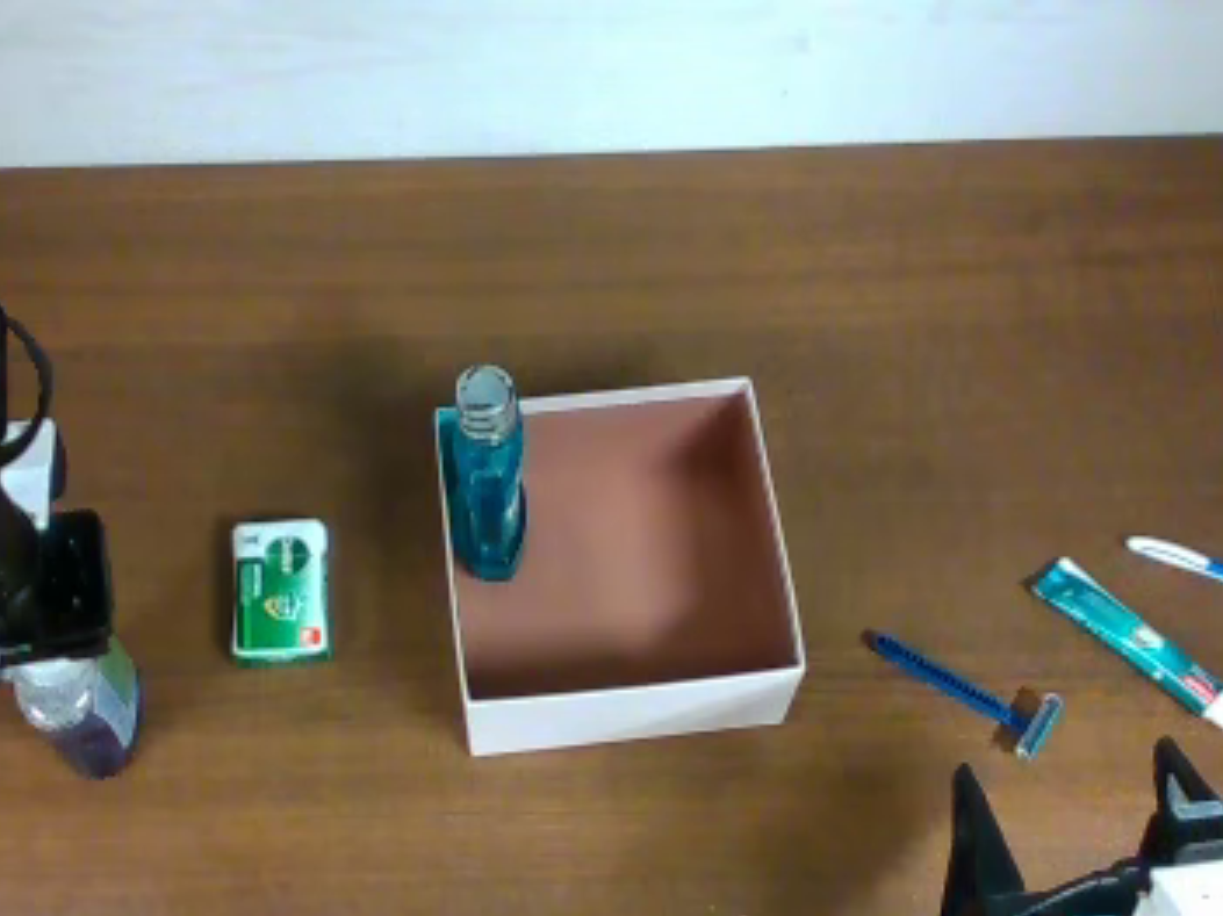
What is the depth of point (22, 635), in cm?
75.3
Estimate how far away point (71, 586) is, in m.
0.764
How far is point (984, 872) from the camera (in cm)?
70.7
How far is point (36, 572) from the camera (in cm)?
73.3
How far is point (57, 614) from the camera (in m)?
0.758
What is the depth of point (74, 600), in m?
0.761
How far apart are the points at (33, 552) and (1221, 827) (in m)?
0.558
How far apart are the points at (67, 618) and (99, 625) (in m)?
0.016
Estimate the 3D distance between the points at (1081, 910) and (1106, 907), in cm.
1.1
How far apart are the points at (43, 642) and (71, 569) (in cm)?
3.9
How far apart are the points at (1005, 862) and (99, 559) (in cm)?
44.7
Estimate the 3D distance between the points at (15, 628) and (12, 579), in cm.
4.0
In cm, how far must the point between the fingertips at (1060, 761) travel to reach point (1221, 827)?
7.8
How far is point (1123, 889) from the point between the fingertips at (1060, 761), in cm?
8.5
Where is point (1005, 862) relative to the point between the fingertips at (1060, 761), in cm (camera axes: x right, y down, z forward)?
-4.5, 4.0, -6.0
